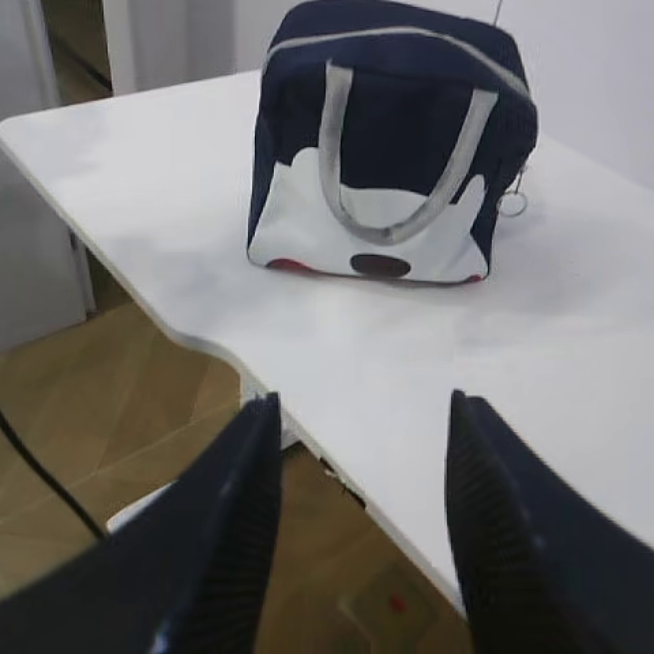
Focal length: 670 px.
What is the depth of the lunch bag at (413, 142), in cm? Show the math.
Physical span: about 23.3 cm
Edge pixels: (255, 128), (531, 154)
Span in pixels = sqrt((531 - 255)^2 + (154 - 128)^2) = 277 px
Depth = focal length * physical span / span in pixels = 670 * 23.3 / 277 = 56.4 cm
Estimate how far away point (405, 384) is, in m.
0.527
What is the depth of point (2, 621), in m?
0.060
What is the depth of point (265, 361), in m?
0.529
